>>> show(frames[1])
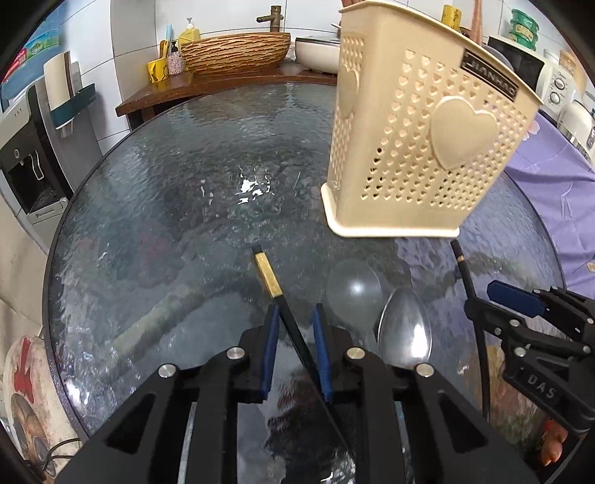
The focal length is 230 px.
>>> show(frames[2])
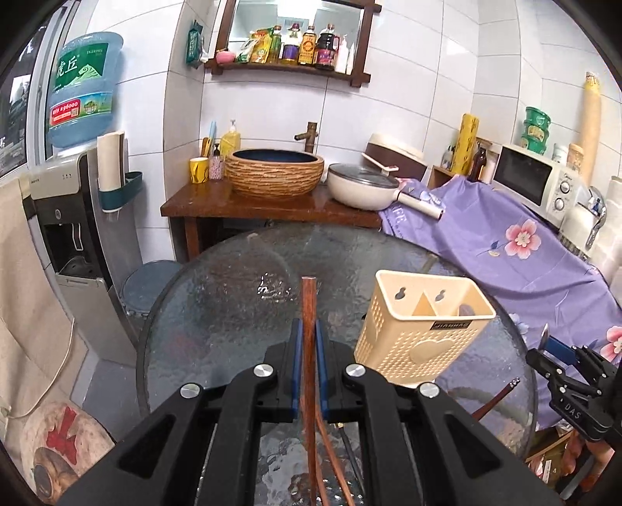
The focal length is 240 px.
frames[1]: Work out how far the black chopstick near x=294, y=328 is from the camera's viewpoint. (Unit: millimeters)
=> 129mm from the camera.
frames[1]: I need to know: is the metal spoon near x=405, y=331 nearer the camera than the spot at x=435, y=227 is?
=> yes
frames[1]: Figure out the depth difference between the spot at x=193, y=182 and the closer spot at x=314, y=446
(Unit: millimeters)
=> I'd say 115mm.
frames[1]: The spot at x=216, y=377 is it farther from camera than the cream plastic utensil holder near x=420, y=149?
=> no
